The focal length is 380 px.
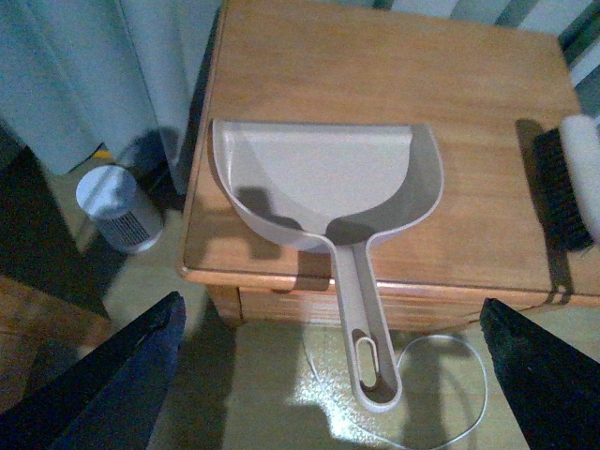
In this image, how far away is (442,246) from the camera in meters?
0.39

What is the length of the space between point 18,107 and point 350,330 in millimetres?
706

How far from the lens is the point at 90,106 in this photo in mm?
658

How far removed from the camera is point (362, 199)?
394 mm

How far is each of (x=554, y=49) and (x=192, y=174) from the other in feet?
1.75

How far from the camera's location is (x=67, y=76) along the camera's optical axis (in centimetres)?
65.0

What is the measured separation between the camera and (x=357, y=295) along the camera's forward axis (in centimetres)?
28.3

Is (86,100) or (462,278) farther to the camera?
(86,100)

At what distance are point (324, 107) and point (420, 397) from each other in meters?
0.64

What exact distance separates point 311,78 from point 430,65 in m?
0.16

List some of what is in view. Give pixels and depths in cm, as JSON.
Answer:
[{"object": "beige dustpan", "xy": [319, 183], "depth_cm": 39.4}]

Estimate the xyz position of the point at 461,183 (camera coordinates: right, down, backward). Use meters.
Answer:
(0.182, -0.052, -0.419)

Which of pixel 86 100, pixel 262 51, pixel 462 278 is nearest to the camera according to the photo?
pixel 462 278

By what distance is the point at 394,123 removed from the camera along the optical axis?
0.44m

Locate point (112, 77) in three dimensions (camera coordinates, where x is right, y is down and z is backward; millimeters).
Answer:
(-301, -246, -600)

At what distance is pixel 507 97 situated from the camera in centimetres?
48.0

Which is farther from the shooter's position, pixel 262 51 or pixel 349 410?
pixel 349 410

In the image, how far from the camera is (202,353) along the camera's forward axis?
76.6cm
